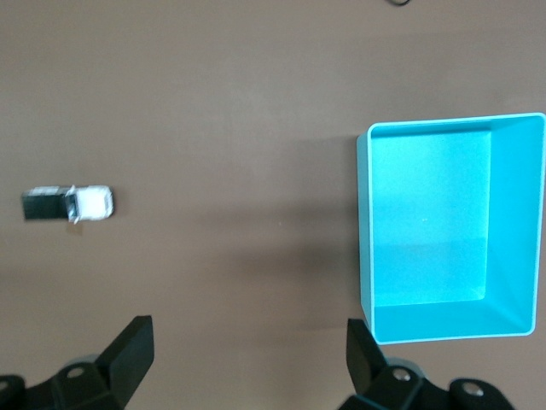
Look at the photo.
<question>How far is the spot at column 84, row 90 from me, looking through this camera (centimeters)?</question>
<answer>In camera coordinates, the spot at column 84, row 90 has a depth of 53.3cm.</answer>
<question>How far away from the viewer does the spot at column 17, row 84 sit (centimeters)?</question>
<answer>The camera sees the spot at column 17, row 84 at a depth of 53.2cm.</answer>
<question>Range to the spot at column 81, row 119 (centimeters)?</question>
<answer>The depth of the spot at column 81, row 119 is 54.0cm.</answer>
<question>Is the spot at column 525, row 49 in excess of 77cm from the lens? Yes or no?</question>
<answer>no</answer>
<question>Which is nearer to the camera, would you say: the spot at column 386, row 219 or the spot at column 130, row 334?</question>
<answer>The nearer to the camera, of the spot at column 386, row 219 and the spot at column 130, row 334, is the spot at column 130, row 334.</answer>
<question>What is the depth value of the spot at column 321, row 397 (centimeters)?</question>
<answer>Along the camera's viewing axis, the spot at column 321, row 397 is 60.7cm out.</answer>
